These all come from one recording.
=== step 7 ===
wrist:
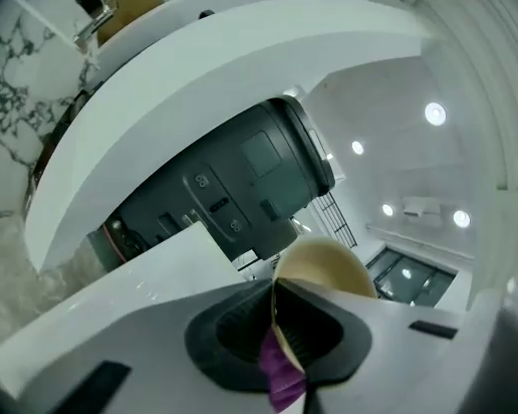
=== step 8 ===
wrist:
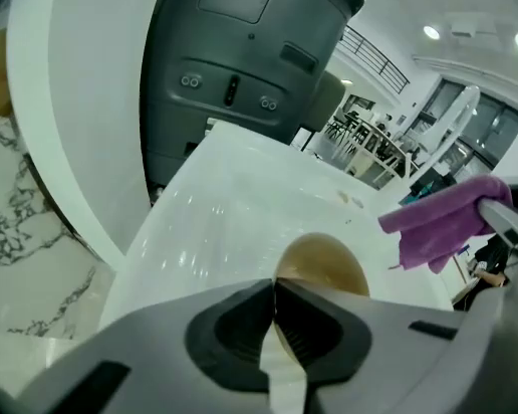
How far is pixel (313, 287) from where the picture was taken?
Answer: 0.09 meters
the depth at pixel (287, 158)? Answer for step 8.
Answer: 0.30 meters
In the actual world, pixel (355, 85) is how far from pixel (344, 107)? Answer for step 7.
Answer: 0.90 meters
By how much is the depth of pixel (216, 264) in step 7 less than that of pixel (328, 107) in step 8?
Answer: 0.47 meters
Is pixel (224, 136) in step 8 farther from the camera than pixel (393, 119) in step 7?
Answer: no
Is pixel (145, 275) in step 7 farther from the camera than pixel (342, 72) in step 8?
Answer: no
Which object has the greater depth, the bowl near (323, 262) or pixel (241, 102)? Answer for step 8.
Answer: pixel (241, 102)
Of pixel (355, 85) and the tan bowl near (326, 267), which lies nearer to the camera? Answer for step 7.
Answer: the tan bowl near (326, 267)
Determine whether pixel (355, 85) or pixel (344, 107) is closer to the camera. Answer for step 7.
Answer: pixel (355, 85)
